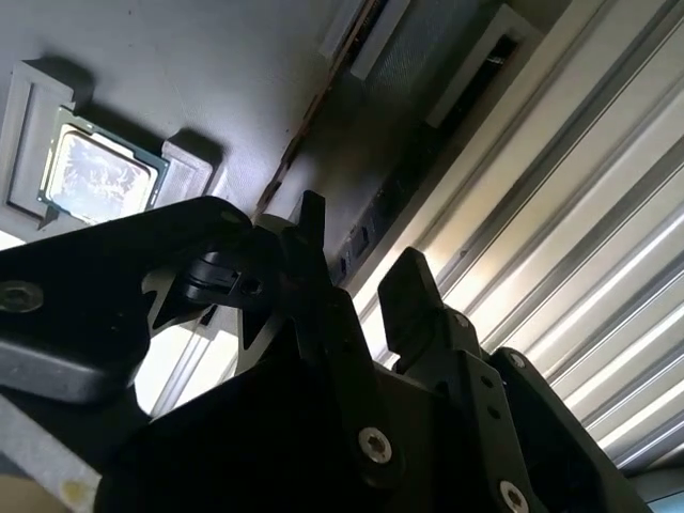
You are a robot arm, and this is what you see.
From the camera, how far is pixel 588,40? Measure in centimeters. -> 13.9cm, roughly.
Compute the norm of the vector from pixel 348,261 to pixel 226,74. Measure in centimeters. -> I'd say 7.9cm.
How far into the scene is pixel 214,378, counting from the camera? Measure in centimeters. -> Its depth is about 21.2cm.
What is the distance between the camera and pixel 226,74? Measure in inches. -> The camera is 5.4in from pixel 226,74.
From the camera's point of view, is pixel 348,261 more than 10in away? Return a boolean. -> false
